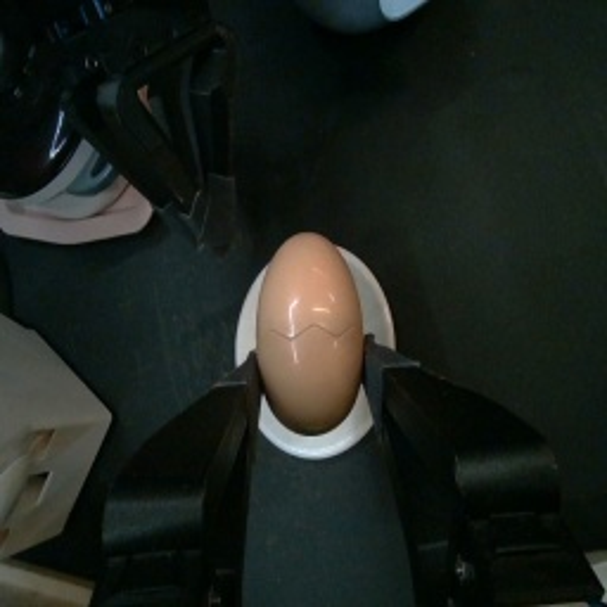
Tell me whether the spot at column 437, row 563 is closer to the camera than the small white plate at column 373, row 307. yes
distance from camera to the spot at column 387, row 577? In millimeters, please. approx. 220 millimeters
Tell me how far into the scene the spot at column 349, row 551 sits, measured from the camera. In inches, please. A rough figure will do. approx. 9 inches
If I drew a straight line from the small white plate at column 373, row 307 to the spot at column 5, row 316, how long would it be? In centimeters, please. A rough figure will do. approx. 29 centimeters
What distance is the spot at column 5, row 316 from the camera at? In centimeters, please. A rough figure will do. approx. 29 centimeters
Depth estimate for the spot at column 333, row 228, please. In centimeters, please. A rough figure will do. approx. 26 centimeters
